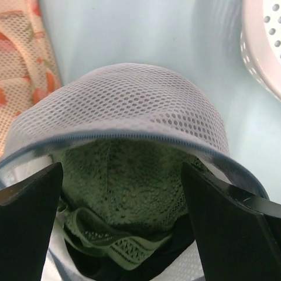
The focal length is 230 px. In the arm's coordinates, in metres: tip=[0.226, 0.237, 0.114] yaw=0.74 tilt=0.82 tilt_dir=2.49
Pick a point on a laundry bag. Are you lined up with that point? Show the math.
Laundry bag: pixel (120, 99)
Going straight down, the gripper lands at: (139, 150)
Offset right in the image ≈ 0.004 m
Offset up in the image ≈ 0.042 m
Image right, in the arm's axes = (cos(yaw), sin(yaw)) = (cos(0.74), sin(0.74)) = (0.738, 0.674)
Image up, in the arm's axes = (-sin(yaw), cos(yaw)) = (-0.674, 0.738)
Move = offset right × image right + offset up × image up = 0.004 × (0.738, 0.674) + 0.042 × (-0.674, 0.738) = (-0.025, 0.034) m
Goal = tip + move = (0.226, 0.237) + (-0.025, 0.034) = (0.201, 0.271) m
Length of the move = √((-0.025)² + 0.034²) = 0.042 m
Lined up (within 0.02 m)? 0.042 ≥ 0.02, so no
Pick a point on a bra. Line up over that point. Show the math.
Bra: pixel (126, 182)
Going straight down, the gripper lands at: (139, 150)
Offset right in the image ≈ 0.002 m
Offset up in the image ≈ -0.013 m
Image right, in the arm's axes = (cos(yaw), sin(yaw)) = (cos(0.74), sin(0.74)) = (0.738, 0.674)
Image up, in the arm's axes = (-sin(yaw), cos(yaw)) = (-0.674, 0.738)
Move = offset right × image right + offset up × image up = 0.002 × (0.738, 0.674) + (-0.013) × (-0.674, 0.738) = (0.010, -0.008) m
Goal = tip + move = (0.226, 0.237) + (0.010, -0.008) = (0.236, 0.229) m
Length of the move = √(0.010² + (-0.008)²) = 0.013 m
Lined up before the move (within 0.02 m)? 0.013 < 0.02, so yes
